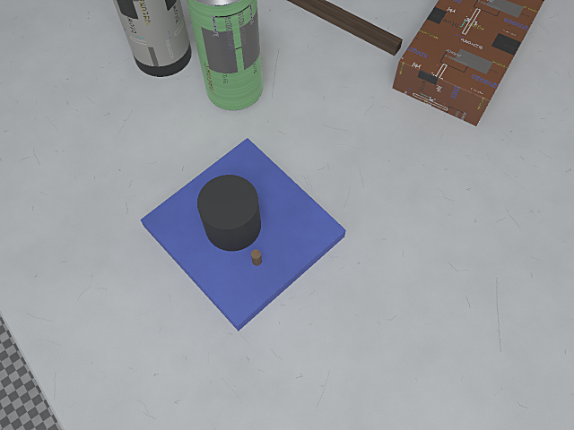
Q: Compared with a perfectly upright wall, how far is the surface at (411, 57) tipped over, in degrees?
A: 90°
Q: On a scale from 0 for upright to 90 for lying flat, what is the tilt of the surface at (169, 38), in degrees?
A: 0°
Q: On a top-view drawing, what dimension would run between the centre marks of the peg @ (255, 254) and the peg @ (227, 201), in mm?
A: 37 mm
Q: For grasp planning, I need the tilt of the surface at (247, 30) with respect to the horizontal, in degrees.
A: 90°
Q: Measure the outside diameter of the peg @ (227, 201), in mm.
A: 45 mm
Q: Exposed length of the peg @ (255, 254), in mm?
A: 15 mm
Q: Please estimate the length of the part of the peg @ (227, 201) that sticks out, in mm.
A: 42 mm
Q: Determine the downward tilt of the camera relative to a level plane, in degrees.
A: 65°
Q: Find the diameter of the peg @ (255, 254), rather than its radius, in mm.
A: 8 mm
